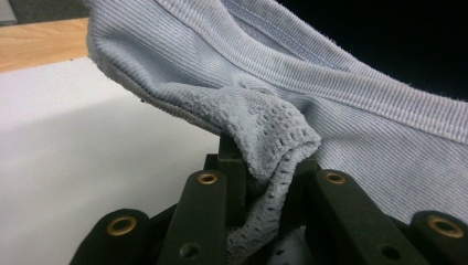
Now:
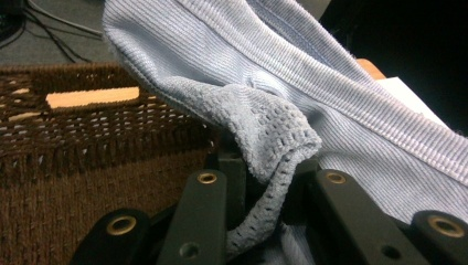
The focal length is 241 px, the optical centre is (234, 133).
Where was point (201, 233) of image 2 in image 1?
on the gripper
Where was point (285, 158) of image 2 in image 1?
moved
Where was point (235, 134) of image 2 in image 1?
moved
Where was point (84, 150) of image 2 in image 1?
out of view
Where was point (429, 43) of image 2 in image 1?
out of view
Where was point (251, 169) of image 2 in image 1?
moved
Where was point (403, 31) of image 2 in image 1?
out of view
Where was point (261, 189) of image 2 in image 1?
on the gripper
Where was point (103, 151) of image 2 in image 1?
out of view
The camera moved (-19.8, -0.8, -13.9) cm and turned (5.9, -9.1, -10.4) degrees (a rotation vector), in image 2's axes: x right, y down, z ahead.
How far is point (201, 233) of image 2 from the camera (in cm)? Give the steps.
In image 1: it moves with the camera, so can't triangulate
Estimated depth ≈ 5.3 cm
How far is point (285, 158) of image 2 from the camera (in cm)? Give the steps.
In image 1: it moved, so can't triangulate
Estimated depth ≈ 8.2 cm
